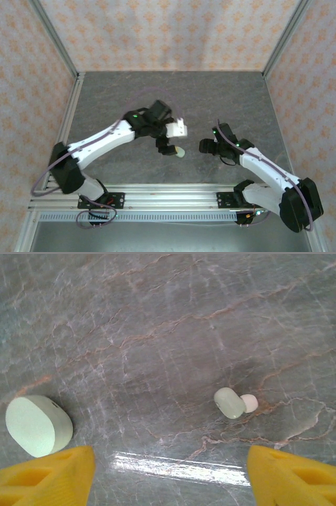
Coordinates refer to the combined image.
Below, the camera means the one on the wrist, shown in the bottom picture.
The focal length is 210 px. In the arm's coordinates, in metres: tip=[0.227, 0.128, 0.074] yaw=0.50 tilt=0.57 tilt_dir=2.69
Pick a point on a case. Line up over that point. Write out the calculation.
Case: pixel (37, 425)
Spot straight below the gripper: (199, 426)
Error right in the image ≈ -0.129 m
Error up in the image ≈ -0.003 m
Image right, in the arm's axes = (cos(yaw), sin(yaw)) = (cos(0.50), sin(0.50)) = (0.878, 0.479)
Image up, in the arm's axes = (-sin(yaw), cos(yaw)) = (-0.479, 0.878)
Move = error right × image right + error up × image up = -0.129 × (0.878, 0.479) + (-0.003) × (-0.479, 0.878) = (-0.112, -0.064) m
New position = tip + move = (0.227, 0.128) + (-0.112, -0.064) = (0.115, 0.064) m
Distance to move = √((-0.112)² + (-0.064)²) = 0.129 m
Already lined up (within 0.02 m)? 0.129 ≥ 0.02, so no
